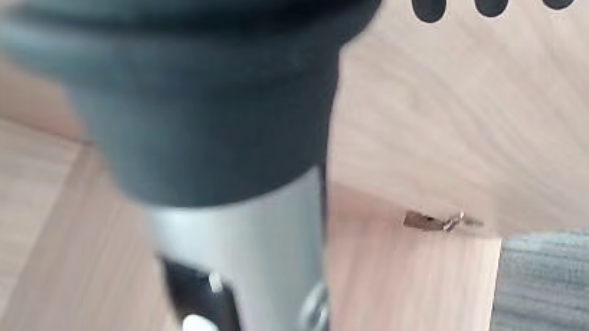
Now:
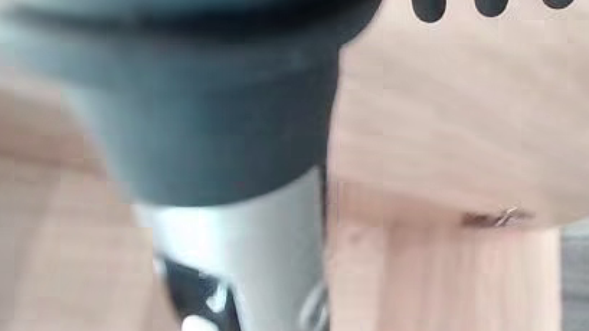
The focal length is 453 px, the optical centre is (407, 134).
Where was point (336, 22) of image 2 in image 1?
on the gripper
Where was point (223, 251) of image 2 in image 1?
on the gripper
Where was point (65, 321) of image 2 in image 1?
out of view
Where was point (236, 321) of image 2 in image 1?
on the gripper
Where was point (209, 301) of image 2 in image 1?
on the gripper
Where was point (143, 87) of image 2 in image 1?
on the gripper
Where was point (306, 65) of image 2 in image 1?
on the gripper
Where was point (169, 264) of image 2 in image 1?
on the gripper
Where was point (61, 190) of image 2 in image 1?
out of view
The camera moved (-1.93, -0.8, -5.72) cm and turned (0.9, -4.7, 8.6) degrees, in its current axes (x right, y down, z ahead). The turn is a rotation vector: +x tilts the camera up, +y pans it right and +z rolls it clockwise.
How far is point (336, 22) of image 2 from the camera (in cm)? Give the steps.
In image 1: it moves with the camera, so can't triangulate
Estimated depth ~ 6.3 cm
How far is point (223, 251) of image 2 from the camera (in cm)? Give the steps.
In image 1: it moves with the camera, so can't triangulate
Estimated depth ~ 7.5 cm
